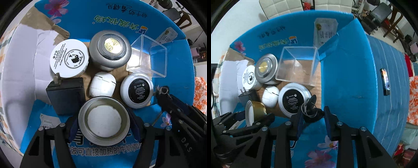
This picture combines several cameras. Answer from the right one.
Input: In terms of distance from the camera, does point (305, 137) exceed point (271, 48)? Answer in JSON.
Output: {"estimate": false}
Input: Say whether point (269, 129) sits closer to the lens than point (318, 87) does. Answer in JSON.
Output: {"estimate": true}
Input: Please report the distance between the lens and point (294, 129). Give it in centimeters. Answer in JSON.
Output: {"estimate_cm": 7.3}
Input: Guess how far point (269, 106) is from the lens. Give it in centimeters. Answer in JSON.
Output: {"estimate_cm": 16.4}
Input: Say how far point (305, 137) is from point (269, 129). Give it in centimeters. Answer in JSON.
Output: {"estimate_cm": 7.9}
